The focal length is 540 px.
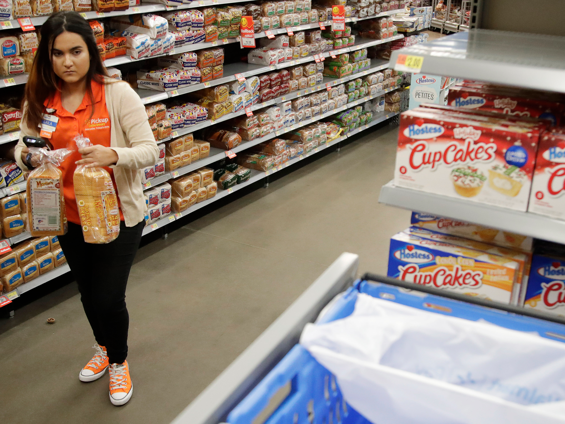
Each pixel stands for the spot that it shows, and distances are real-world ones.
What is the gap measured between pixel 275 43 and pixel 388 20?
2524 mm

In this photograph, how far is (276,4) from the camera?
16.3ft

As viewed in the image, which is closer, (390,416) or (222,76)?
(390,416)

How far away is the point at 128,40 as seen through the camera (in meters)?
3.58

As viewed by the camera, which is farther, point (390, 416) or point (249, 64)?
point (249, 64)

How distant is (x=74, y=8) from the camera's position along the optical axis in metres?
3.25

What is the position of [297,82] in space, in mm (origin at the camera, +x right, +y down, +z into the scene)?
(152, -1342, 5570)

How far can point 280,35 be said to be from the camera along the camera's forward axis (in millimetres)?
5227

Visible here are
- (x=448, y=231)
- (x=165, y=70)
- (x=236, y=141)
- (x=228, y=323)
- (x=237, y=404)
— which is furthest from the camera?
(x=236, y=141)

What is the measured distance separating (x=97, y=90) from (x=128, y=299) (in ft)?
5.63

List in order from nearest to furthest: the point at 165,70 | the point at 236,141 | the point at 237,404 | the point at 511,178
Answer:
1. the point at 237,404
2. the point at 511,178
3. the point at 165,70
4. the point at 236,141

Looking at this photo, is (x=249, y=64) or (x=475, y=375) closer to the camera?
(x=475, y=375)

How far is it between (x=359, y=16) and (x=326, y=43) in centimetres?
82

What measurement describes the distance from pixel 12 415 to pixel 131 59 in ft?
7.46

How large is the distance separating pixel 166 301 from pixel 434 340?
2701 millimetres

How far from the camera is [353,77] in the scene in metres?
6.51

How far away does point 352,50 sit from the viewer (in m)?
6.42

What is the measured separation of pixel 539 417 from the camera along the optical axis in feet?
2.62

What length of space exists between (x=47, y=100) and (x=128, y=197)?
0.51 m

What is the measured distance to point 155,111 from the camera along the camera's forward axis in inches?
154

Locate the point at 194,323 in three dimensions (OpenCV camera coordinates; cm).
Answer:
(-54, 69, 330)

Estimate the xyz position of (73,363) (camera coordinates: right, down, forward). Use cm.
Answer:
(-114, 82, 292)

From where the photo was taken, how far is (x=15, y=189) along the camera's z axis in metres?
3.11
